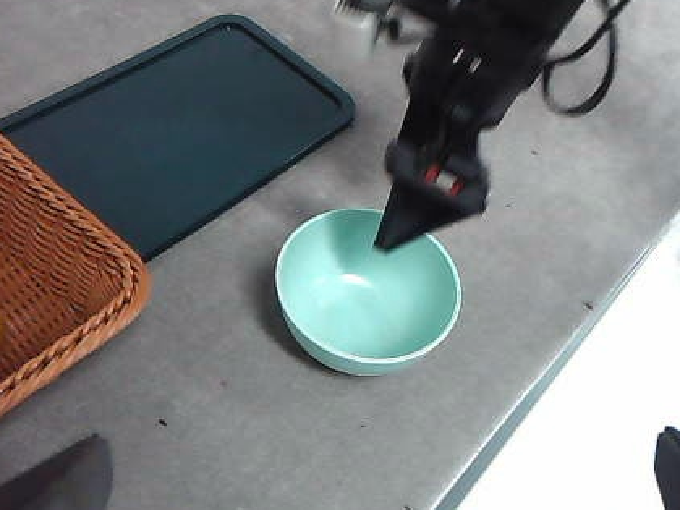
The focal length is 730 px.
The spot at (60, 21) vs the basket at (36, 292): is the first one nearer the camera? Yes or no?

no

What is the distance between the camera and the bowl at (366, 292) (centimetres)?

~51.6 centimetres

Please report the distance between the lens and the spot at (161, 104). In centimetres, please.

~60.1 centimetres

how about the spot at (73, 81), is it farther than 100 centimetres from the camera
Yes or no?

no

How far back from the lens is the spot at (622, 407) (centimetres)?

~49.5 centimetres

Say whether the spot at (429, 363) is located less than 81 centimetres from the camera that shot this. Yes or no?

yes

